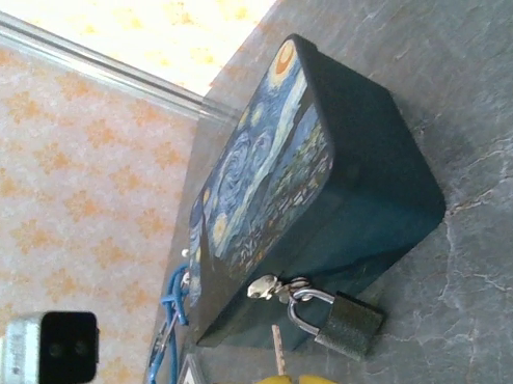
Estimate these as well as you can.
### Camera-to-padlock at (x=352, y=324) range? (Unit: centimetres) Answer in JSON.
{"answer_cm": 22.1}

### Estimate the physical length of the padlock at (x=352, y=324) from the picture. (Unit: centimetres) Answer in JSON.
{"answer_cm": 4.9}

